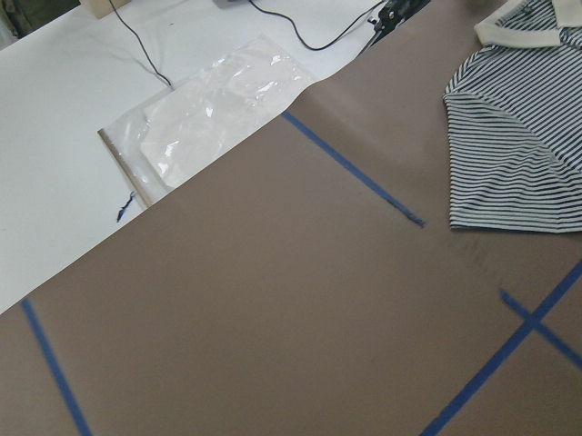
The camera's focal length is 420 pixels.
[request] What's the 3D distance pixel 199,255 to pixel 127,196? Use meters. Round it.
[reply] 0.26 m
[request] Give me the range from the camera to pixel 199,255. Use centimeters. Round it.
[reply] 51 cm
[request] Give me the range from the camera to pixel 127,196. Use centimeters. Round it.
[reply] 69 cm
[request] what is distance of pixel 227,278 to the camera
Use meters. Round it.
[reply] 0.49 m
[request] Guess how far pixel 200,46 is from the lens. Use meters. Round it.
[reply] 0.86 m
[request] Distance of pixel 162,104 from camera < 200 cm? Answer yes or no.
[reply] yes
